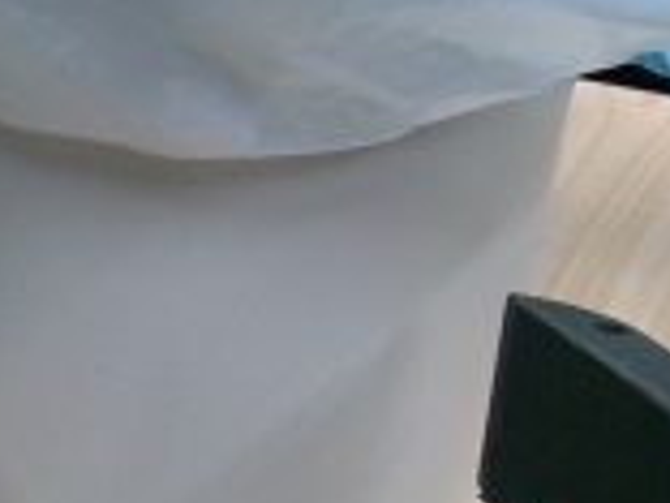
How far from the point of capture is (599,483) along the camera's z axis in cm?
9.1

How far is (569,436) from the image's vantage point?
3.74 inches

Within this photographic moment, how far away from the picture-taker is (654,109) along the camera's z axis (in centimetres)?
49.1

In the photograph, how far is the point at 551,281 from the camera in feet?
1.210

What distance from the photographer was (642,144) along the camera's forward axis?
0.460m

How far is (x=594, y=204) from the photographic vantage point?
41.7cm

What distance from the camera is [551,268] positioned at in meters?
0.376

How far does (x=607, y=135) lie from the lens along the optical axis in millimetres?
468

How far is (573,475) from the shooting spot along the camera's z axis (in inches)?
3.71
